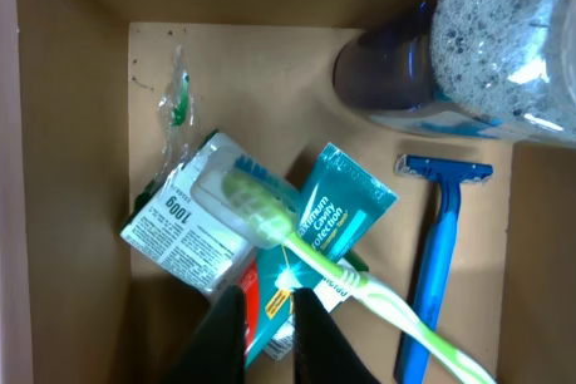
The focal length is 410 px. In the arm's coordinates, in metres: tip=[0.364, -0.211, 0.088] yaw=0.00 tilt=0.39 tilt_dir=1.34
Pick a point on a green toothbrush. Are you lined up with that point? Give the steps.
Green toothbrush: pixel (264, 218)
Where the gripper would land: (257, 246)
Gap right in the image ≈ 0.002 m
Gap up in the image ≈ 0.010 m
Image right, in the arm's axes = (cos(yaw), sin(yaw)) = (cos(0.00), sin(0.00)) = (1.000, 0.000)
Image up, in the arm's axes = (-sin(yaw), cos(yaw)) = (0.000, 1.000)
Move = gap right × image right + gap up × image up = 0.002 × (1.000, 0.000) + 0.010 × (0.000, 1.000) = (0.002, 0.010) m
New position = tip + move = (0.364, -0.211) + (0.002, 0.010) = (0.366, -0.201) m
Distance to move = √(0.002² + 0.010²) = 0.010 m
Lined up (within 0.02 m)? 0.010 < 0.02, so yes
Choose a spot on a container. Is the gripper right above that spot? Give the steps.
Container: pixel (93, 0)
Where the gripper would land: (257, 246)
Gap right in the image ≈ -0.055 m
Gap up in the image ≈ 0.083 m
Image right, in the arm's axes = (cos(yaw), sin(yaw)) = (cos(0.00), sin(0.00)) = (1.000, 0.000)
Image up, in the arm's axes = (-sin(yaw), cos(yaw)) = (0.000, 1.000)
Move = gap right × image right + gap up × image up = -0.055 × (1.000, 0.000) + 0.083 × (0.000, 1.000) = (-0.055, 0.083) m
New position = tip + move = (0.364, -0.211) + (-0.055, 0.083) = (0.309, -0.128) m
Distance to move = √((-0.055)² + 0.083²) = 0.100 m
Lined up (within 0.02 m)? 0.100 ≥ 0.02, so no
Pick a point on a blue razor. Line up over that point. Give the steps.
Blue razor: pixel (448, 172)
Where the gripper would land: (257, 246)
Gap right in the image ≈ 0.087 m
Gap up in the image ≈ 0.022 m
Image right, in the arm's axes = (cos(yaw), sin(yaw)) = (cos(0.00), sin(0.00)) = (1.000, 0.000)
Image up, in the arm's axes = (-sin(yaw), cos(yaw)) = (0.000, 1.000)
Move = gap right × image right + gap up × image up = 0.087 × (1.000, 0.000) + 0.022 × (0.000, 1.000) = (0.087, 0.022) m
New position = tip + move = (0.364, -0.211) + (0.087, 0.022) = (0.451, -0.189) m
Distance to move = √(0.087² + 0.022²) = 0.090 m
Lined up already (within 0.02 m)? 0.090 ≥ 0.02, so no
